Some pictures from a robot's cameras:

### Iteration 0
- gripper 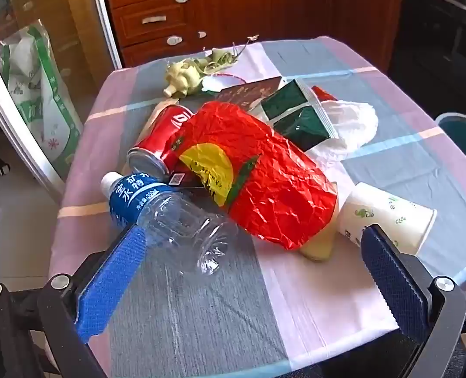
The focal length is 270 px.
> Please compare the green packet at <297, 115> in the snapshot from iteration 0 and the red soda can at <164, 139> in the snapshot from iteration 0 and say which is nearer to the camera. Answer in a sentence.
The nearer one is the green packet.
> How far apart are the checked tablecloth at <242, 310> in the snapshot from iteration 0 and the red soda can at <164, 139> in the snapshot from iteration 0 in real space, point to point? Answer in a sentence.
I get 19.9 cm.

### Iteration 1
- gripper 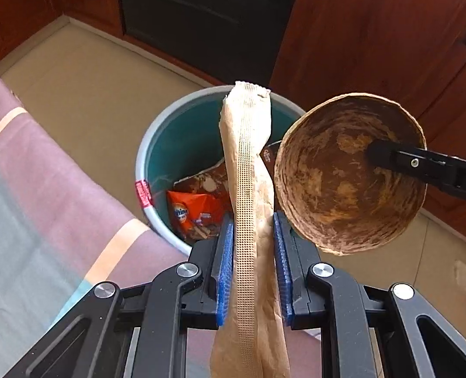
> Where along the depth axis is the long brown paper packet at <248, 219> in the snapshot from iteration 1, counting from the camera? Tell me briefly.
About 11.5 cm from the camera.
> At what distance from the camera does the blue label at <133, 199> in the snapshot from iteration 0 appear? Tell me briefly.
Estimated at 22.8 cm.
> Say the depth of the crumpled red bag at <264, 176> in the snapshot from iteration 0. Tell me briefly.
22.0 cm or so.
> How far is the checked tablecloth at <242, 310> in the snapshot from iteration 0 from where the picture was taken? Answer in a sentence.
The depth is 22.1 cm.
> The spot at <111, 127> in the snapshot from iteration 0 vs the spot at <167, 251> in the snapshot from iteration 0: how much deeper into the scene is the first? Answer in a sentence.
The spot at <111, 127> in the snapshot from iteration 0 is 18.2 cm farther back.
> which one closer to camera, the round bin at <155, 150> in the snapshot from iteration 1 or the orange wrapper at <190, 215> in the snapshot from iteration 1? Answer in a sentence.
That would be the round bin.
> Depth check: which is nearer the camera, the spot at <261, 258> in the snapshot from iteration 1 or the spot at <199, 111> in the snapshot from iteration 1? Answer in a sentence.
That's the spot at <261, 258> in the snapshot from iteration 1.
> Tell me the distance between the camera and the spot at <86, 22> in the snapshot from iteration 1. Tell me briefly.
Close to 88.1 cm.
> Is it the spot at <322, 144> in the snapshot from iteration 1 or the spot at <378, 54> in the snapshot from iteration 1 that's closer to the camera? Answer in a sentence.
The spot at <322, 144> in the snapshot from iteration 1 is in front.
